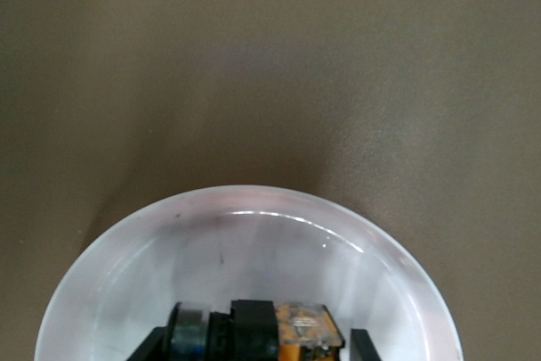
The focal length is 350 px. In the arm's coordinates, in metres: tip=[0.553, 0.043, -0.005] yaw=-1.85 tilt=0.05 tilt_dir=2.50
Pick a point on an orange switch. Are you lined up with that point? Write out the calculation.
Orange switch: pixel (285, 348)
Spot straight below the gripper: (264, 340)
Error right in the image ≈ 0.011 m
Error up in the image ≈ 0.016 m, after correcting for the viewing angle (in raw pixels, the point is below the landing spot)
Image right, in the arm's axes = (cos(yaw), sin(yaw)) = (cos(-1.85), sin(-1.85)) = (-0.276, -0.961)
Image up, in the arm's axes = (-sin(yaw), cos(yaw)) = (0.961, -0.276)
Move = error right × image right + error up × image up = 0.011 × (-0.276, -0.961) + 0.016 × (0.961, -0.276) = (0.012, -0.015) m
Goal = tip + move = (0.553, 0.043) + (0.012, -0.015) = (0.565, 0.028) m
Length of the move = √(0.012² + (-0.015)²) = 0.019 m
Lined up (within 0.02 m)? 0.019 < 0.02, so yes
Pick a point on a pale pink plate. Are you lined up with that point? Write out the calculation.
Pale pink plate: pixel (267, 235)
Spot straight below the gripper: (264, 340)
Error right in the image ≈ 0.003 m
Error up in the image ≈ 0.052 m
Image right, in the arm's axes = (cos(yaw), sin(yaw)) = (cos(-1.85), sin(-1.85)) = (-0.276, -0.961)
Image up, in the arm's axes = (-sin(yaw), cos(yaw)) = (0.961, -0.276)
Move = error right × image right + error up × image up = 0.003 × (-0.276, -0.961) + 0.052 × (0.961, -0.276) = (0.049, -0.017) m
Goal = tip + move = (0.553, 0.043) + (0.049, -0.017) = (0.602, 0.026) m
Length of the move = √(0.049² + (-0.017)²) = 0.052 m
Lined up (within 0.02 m)? 0.052 ≥ 0.02, so no
